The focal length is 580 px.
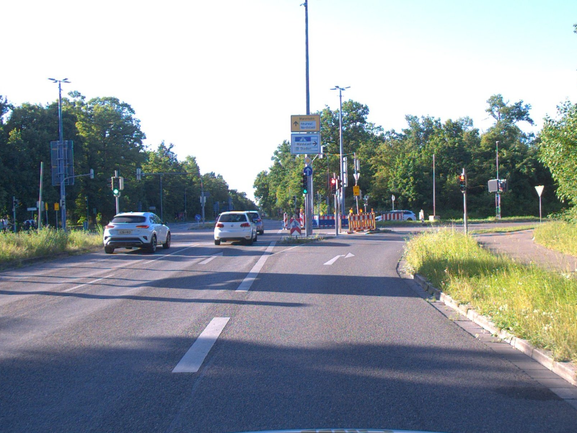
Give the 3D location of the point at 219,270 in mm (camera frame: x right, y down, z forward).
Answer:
(-1844, 1383, 15709)

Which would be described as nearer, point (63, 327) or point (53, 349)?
point (53, 349)

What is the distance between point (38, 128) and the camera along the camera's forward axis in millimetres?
79657

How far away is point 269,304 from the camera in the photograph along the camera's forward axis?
9.87 meters

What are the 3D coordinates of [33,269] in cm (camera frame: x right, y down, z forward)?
(-717, 140, 1678)

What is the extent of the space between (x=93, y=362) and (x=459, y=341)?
13.7 ft

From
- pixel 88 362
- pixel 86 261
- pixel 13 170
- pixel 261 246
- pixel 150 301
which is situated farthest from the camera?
pixel 13 170

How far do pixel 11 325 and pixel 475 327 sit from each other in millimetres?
6497

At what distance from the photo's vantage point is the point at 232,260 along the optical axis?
19093 mm

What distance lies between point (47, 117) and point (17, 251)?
220 ft

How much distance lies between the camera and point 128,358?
20.9 feet

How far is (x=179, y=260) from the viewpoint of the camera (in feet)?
62.5

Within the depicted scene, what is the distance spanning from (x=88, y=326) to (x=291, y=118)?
28151 millimetres

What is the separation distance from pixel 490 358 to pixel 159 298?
643 cm

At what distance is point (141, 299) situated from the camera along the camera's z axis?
10791mm

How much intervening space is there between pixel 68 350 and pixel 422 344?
4.11 m

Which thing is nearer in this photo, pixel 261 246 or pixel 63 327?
pixel 63 327

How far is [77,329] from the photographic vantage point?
7964 millimetres

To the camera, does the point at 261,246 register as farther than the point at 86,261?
Yes

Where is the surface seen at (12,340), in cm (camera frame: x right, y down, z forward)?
(-344, 148, 744)

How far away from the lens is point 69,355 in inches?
256

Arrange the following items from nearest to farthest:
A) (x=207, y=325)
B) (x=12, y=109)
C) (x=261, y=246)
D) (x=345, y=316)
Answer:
(x=207, y=325)
(x=345, y=316)
(x=261, y=246)
(x=12, y=109)

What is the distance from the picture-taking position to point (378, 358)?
6.17 m
